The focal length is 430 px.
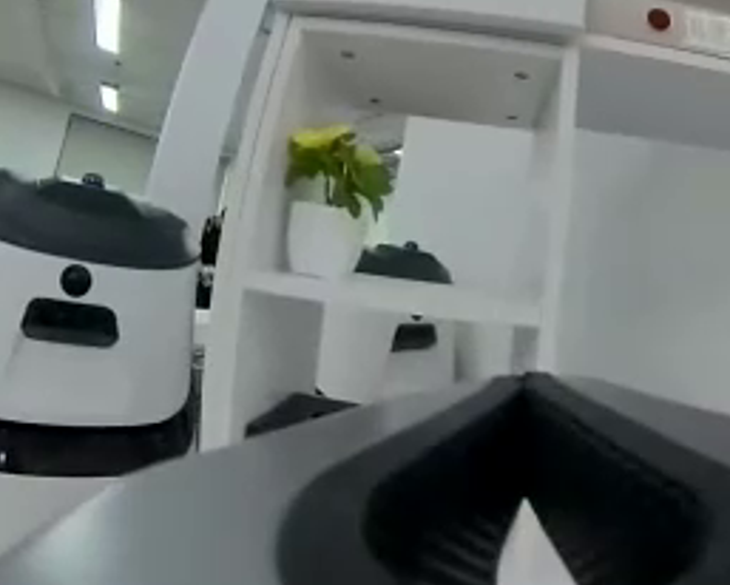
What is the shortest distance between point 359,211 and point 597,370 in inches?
35.21

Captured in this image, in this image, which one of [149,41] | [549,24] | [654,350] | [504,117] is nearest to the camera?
[549,24]

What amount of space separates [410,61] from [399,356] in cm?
88.7

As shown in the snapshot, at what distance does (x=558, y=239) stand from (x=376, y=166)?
0.657 feet

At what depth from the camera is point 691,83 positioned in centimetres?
31.2

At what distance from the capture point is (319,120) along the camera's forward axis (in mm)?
465

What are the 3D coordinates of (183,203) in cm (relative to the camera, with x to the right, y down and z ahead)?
(-64.7, -28.6, 153.9)

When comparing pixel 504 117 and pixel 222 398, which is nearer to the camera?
pixel 222 398

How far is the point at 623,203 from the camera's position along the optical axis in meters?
0.954

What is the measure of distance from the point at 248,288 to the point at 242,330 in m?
0.039

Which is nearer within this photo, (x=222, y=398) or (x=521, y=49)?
(x=521, y=49)

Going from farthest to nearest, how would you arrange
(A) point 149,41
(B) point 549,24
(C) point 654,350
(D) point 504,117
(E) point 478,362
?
(A) point 149,41 > (E) point 478,362 > (C) point 654,350 > (D) point 504,117 > (B) point 549,24

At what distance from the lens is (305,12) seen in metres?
0.372

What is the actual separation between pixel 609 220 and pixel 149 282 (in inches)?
41.64

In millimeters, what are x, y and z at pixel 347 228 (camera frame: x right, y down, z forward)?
(-18, -61, 424)

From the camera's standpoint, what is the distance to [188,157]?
4.999 ft

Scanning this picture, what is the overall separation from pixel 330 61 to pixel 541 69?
23.0 centimetres

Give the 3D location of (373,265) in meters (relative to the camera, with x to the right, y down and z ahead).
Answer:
(0.021, -0.070, 1.176)

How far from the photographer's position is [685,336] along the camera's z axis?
81.7cm

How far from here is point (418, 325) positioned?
1.224 meters

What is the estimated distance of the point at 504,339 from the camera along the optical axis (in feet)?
4.254

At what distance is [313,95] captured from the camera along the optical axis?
0.437m

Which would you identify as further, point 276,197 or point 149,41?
point 149,41
